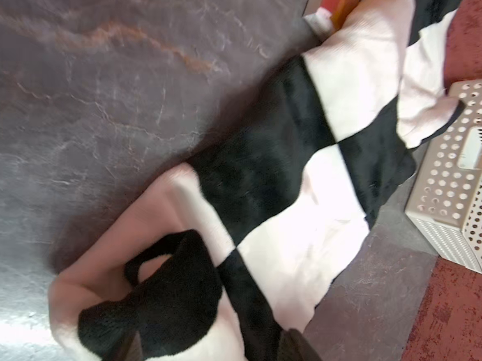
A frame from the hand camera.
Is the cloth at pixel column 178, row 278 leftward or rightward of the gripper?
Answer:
left
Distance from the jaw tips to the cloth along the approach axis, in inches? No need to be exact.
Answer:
2
